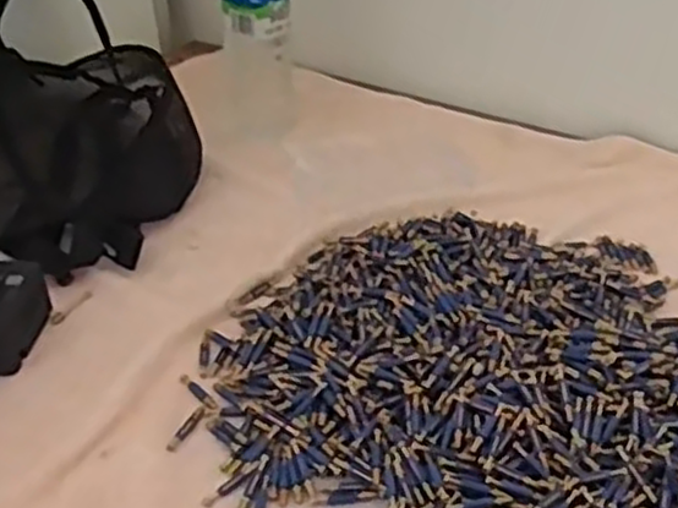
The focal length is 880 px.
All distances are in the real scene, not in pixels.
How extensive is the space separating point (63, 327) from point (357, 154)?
32.5 cm

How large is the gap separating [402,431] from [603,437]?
0.128m

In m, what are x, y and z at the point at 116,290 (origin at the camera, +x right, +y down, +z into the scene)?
(-0.171, 0.030, 0.707)

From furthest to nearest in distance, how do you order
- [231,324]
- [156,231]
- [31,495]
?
[156,231] → [231,324] → [31,495]

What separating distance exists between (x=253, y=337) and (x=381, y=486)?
6.55 inches

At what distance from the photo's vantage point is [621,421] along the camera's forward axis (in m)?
0.546

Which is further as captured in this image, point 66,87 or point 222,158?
point 66,87

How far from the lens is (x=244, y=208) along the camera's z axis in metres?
0.782

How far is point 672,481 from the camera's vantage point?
510 mm

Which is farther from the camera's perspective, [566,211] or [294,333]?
[566,211]

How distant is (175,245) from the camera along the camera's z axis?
2.443ft

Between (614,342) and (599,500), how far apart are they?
13.1cm

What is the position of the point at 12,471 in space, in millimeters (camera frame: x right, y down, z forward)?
(-195, 132, 544)

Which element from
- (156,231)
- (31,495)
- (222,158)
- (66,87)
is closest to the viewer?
(31,495)

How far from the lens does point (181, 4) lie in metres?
1.096

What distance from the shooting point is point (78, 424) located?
1.896 feet

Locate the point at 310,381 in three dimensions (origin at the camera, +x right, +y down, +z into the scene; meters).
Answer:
(-0.018, 0.086, 0.591)

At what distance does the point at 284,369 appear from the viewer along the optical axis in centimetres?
60.7

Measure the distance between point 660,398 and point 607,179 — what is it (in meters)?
0.315

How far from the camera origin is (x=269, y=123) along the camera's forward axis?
3.012 feet

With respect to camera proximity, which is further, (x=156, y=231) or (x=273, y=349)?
(x=156, y=231)

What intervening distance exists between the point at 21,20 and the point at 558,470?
2.143ft

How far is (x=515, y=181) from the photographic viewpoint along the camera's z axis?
822 mm
